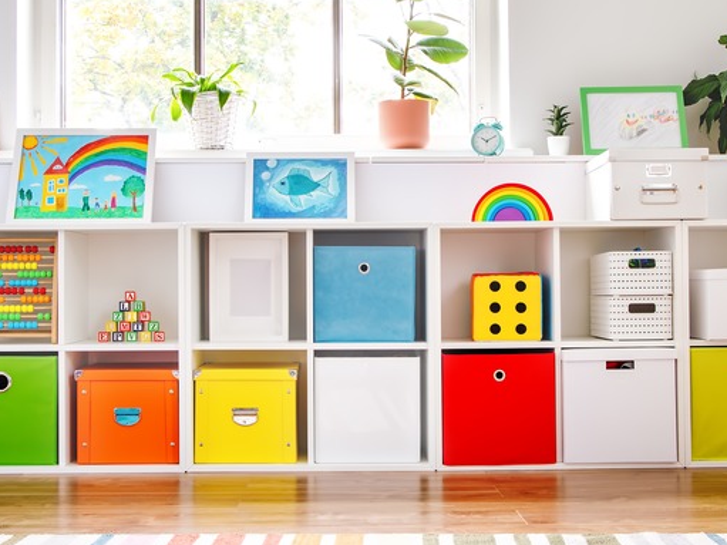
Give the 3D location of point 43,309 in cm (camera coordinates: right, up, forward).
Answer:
(-111, -13, 290)

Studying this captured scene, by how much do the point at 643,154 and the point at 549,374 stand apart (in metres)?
0.80

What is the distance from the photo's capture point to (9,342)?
3054mm

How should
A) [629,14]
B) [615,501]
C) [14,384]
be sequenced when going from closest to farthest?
[615,501] < [14,384] < [629,14]

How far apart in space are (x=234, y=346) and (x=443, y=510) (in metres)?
0.93

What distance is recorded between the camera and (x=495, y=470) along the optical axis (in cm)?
273

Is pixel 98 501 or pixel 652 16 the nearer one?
pixel 98 501

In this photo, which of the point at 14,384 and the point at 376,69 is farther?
the point at 376,69

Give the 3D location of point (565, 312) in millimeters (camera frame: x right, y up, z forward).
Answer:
(766, -151, 3181)

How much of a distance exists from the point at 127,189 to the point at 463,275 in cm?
127

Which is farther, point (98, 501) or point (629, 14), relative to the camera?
point (629, 14)

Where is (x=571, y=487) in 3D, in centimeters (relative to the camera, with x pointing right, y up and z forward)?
(62, -64, 251)

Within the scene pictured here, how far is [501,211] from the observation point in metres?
3.06

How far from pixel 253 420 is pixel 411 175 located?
1.07 meters

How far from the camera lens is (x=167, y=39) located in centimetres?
342

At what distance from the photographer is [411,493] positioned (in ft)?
8.03

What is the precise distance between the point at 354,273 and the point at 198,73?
1.21 meters

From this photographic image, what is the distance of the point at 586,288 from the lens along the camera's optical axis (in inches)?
126

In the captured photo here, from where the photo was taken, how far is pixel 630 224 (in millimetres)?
2776

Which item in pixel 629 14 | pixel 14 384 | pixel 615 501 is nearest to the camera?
pixel 615 501

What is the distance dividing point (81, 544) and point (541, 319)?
159cm

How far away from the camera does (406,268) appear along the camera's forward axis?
2.82 metres

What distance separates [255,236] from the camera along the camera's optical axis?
288cm
